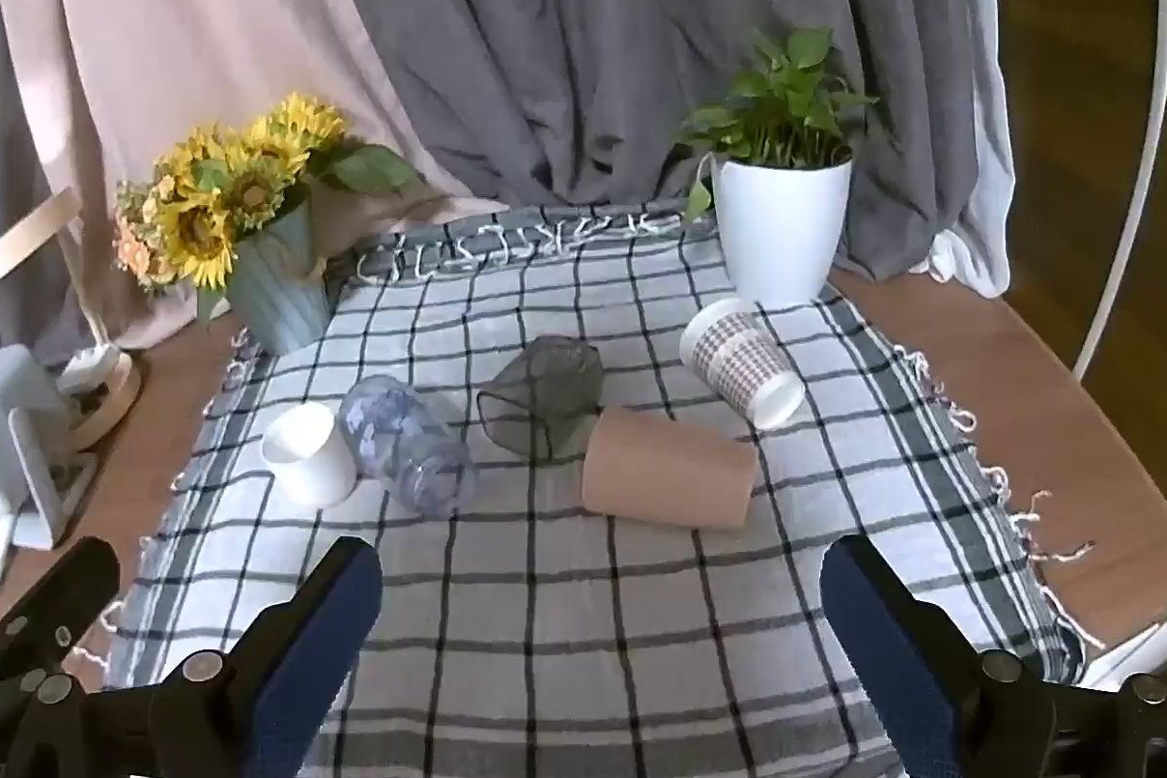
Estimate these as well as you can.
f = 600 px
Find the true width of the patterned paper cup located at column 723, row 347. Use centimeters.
I'd say 6.2 cm.
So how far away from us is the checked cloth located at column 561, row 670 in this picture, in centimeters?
Around 32.7 cm.
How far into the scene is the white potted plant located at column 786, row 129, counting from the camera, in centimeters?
The depth is 51.6 cm.
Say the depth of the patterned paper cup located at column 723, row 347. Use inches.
It's 18.1 in away.
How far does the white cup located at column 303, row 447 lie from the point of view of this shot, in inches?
I'd say 17.5 in.
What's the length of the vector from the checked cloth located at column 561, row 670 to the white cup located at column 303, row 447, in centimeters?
roughly 27.5 cm
